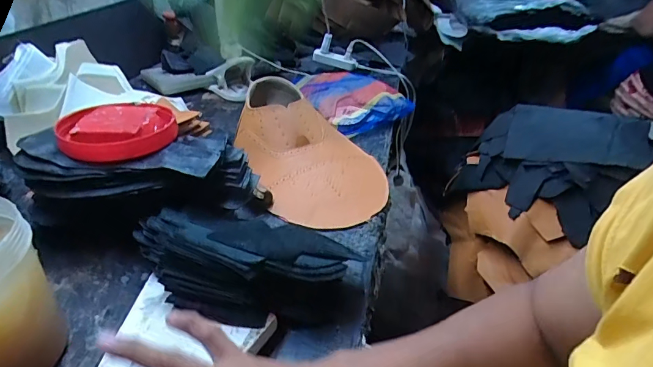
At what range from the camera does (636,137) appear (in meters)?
0.894

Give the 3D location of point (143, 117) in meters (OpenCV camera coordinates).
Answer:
(-0.204, -0.074, 0.473)

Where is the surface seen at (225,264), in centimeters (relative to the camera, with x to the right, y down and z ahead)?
(-8.3, 6.7, 35.0)

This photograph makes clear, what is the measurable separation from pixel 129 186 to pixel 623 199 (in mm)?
419

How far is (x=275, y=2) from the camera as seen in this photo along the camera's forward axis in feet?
3.079

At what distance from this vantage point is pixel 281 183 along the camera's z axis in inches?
22.06

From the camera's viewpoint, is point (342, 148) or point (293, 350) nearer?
point (293, 350)

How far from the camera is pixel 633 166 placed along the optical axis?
0.807 m

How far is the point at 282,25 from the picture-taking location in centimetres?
101.1

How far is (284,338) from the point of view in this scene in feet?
1.237

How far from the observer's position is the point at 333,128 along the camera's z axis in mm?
689

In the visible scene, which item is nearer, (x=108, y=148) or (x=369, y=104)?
(x=108, y=148)

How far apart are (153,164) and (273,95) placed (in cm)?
29.5

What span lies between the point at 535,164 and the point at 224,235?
737 mm

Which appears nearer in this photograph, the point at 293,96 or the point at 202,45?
the point at 293,96

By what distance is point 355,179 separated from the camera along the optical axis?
0.572m

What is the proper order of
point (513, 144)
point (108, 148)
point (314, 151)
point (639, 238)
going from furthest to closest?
point (513, 144)
point (314, 151)
point (108, 148)
point (639, 238)

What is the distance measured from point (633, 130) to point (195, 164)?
35.77 inches

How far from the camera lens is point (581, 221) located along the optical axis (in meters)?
0.835

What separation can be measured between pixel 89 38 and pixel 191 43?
0.733ft

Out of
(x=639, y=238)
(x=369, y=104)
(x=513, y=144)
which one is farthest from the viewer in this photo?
(x=513, y=144)

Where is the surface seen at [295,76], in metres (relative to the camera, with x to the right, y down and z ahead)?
(-0.069, -0.234, 0.929)

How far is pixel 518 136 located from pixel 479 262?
0.293 metres
